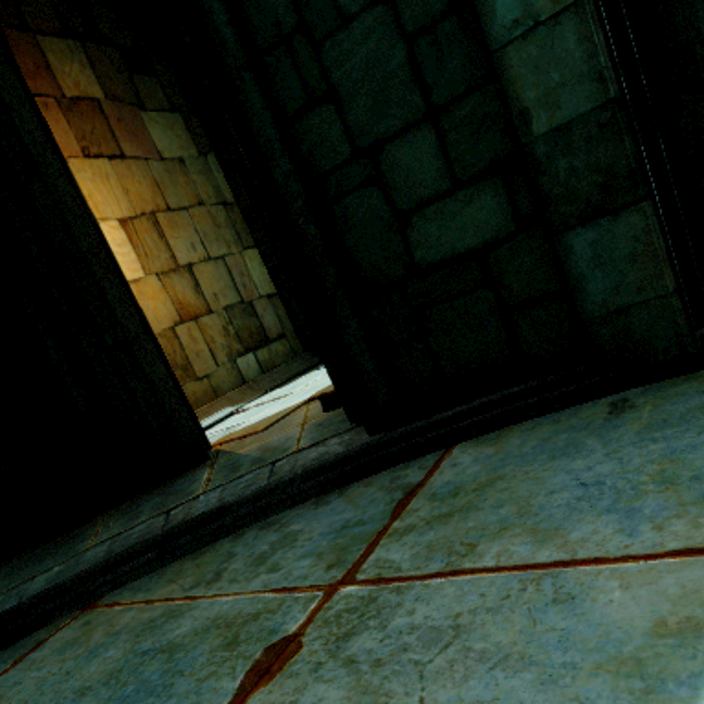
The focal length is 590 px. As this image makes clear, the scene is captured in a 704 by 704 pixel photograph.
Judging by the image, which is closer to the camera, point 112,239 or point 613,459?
point 613,459

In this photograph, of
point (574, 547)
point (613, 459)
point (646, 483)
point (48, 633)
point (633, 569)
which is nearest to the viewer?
point (633, 569)

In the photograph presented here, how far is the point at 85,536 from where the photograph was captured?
4.23 metres

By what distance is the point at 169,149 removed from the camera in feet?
29.2

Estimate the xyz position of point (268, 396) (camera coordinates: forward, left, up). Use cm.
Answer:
(785, 110, -66)

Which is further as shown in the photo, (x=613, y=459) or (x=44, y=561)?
(x=44, y=561)

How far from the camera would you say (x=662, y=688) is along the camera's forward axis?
99cm

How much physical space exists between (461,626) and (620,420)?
127cm

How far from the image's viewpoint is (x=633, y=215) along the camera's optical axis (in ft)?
8.14

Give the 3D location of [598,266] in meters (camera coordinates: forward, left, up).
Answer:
(2.59, -1.08, 0.35)

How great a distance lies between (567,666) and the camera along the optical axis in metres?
1.14

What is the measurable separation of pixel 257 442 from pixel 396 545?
309cm

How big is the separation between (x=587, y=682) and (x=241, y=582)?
1.59 meters

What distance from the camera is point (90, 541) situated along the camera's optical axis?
3968mm

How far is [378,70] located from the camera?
290cm

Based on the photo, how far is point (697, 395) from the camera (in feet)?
7.35

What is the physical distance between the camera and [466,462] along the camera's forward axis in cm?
258

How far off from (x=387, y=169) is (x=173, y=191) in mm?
6417

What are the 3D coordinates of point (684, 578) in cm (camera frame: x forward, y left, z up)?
(126, -77, -52)

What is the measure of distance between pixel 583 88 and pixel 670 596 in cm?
201

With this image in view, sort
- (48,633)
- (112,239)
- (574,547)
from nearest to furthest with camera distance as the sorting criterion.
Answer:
1. (574,547)
2. (48,633)
3. (112,239)

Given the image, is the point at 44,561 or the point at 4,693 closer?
the point at 4,693

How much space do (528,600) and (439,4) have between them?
2.45 m
